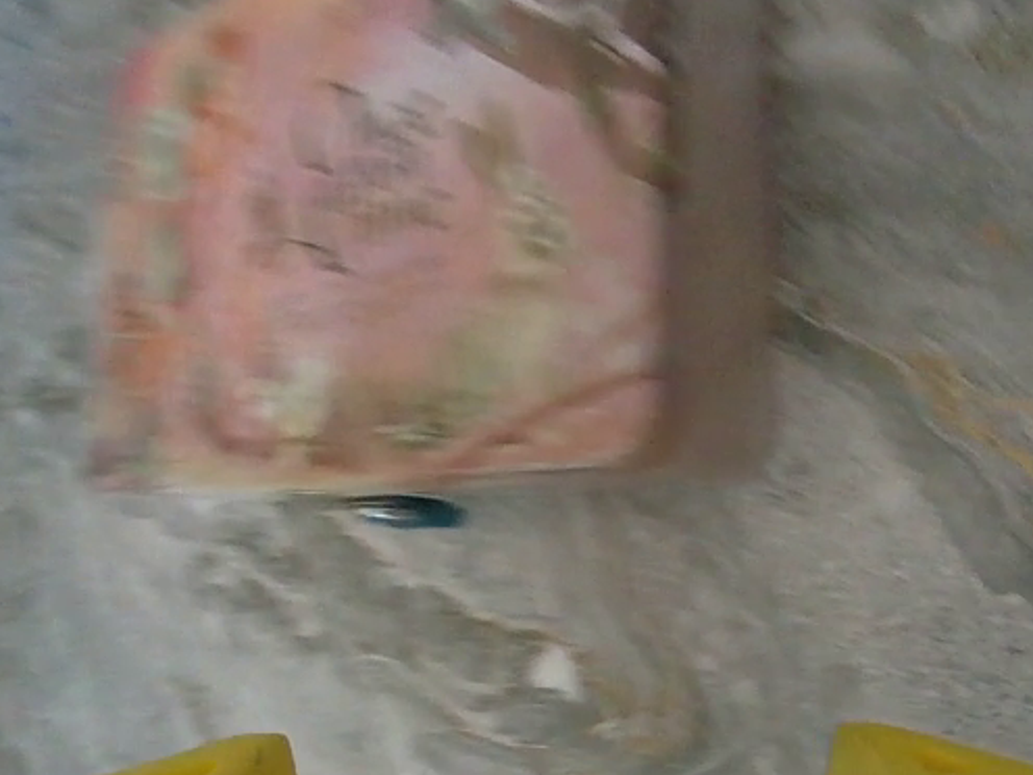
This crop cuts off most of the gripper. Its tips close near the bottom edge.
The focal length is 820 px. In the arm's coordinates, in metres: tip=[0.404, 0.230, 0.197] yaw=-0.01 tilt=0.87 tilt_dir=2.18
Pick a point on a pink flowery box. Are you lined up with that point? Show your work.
Pink flowery box: at (386, 211)
Going straight down, the gripper lands at: (895, 695)
Error right in the image ≈ -0.100 m
Error up in the image ≈ 0.136 m
Image right, in the arm's axes = (cos(yaw), sin(yaw)) = (cos(-0.01), sin(-0.01)) = (1.000, -0.010)
Image up, in the arm's axes = (-sin(yaw), cos(yaw)) = (0.010, 1.000)
Move = error right × image right + error up × image up = -0.100 × (1.000, -0.010) + 0.136 × (0.010, 1.000) = (-0.099, 0.137) m
New position = tip + move = (0.404, 0.230) + (-0.099, 0.137) = (0.305, 0.367) m
Distance to move = √((-0.099)² + 0.137²) = 0.169 m
Lined up (within 0.02 m)? 0.169 ≥ 0.02, so no
